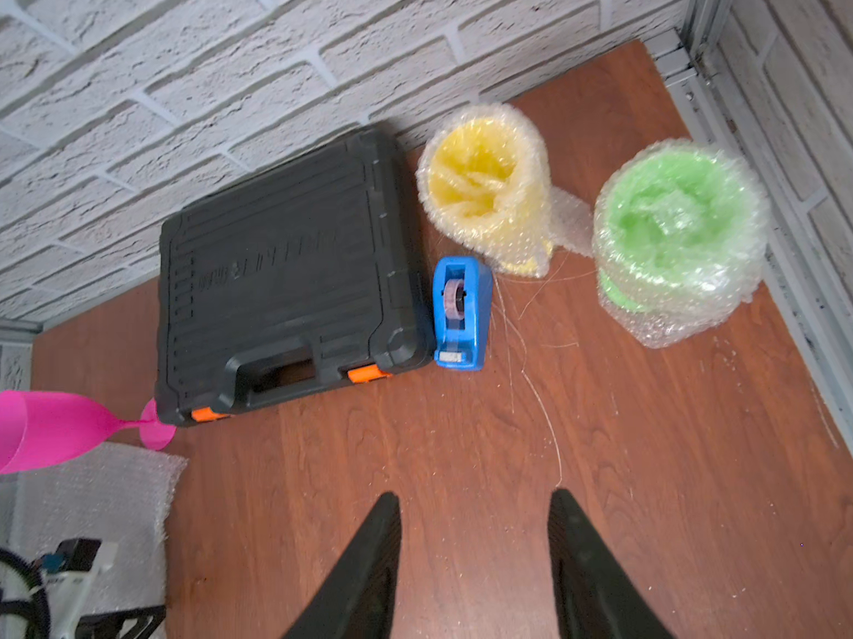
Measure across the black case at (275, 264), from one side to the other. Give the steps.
True size: about 27.8 cm
Edge pixels: (253, 176), (308, 394)
Apparent size = sqrt((308 - 253)^2 + (394 - 176)^2) = 225 px
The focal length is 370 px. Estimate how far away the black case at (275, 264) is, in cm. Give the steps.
Distance from the camera = focal length * true size / apparent size = 370 * 27.8 / 225 = 45.7 cm
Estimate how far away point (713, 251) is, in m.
0.226
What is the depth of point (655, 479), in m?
0.359
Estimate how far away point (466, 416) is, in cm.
42.2
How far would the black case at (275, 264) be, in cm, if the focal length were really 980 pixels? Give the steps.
Distance from the camera = focal length * true size / apparent size = 980 * 27.8 / 225 = 121.1 cm
